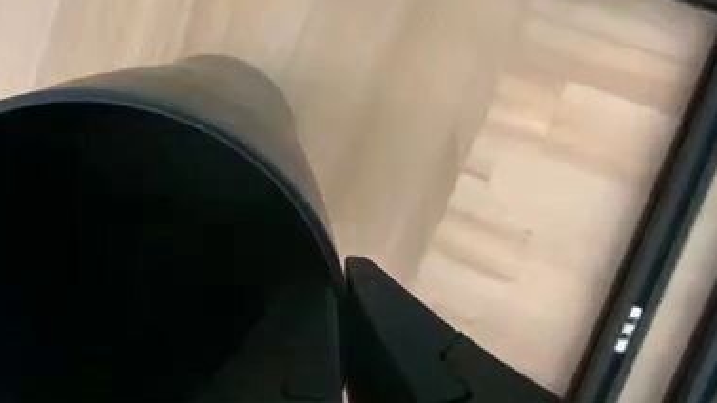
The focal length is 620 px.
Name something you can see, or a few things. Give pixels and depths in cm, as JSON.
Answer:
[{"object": "black cup", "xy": [96, 248], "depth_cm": 15.7}, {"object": "shelf", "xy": [259, 2], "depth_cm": 23.2}]

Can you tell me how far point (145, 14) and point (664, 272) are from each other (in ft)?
1.041

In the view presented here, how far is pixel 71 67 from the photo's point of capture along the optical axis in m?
0.233

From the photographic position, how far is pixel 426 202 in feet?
0.783

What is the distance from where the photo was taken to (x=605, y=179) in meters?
0.388

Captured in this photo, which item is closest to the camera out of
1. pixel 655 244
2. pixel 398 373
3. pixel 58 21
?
pixel 398 373

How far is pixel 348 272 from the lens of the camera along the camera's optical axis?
0.100 meters

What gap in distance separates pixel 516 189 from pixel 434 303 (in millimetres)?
86

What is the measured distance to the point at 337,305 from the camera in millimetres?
88

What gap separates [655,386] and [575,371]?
4.8cm

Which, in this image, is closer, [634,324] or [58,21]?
[58,21]

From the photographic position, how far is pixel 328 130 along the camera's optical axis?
0.774 ft

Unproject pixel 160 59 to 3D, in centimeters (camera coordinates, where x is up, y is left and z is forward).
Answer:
(5.6, 7.8, 23.3)

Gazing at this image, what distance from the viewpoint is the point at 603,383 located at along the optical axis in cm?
38.4

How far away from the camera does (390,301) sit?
0.290 ft

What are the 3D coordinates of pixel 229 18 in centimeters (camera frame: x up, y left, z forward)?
(7.1, 5.0, 23.2)

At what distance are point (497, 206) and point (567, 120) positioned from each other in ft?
0.216

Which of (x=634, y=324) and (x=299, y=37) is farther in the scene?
(x=634, y=324)
